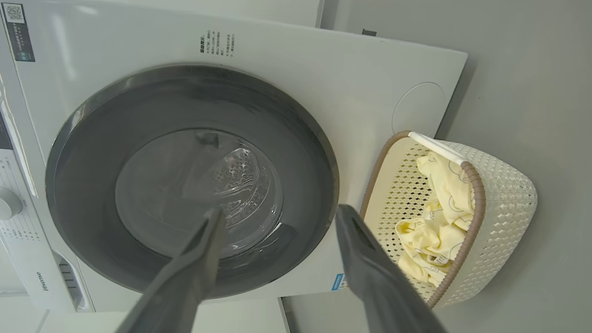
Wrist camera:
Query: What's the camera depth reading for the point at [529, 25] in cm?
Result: 42.5cm
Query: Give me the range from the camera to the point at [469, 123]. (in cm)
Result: 51.8cm
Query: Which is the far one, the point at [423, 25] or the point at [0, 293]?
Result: the point at [0, 293]
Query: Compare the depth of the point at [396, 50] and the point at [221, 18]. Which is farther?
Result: the point at [396, 50]
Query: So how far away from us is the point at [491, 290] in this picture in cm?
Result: 46.0cm
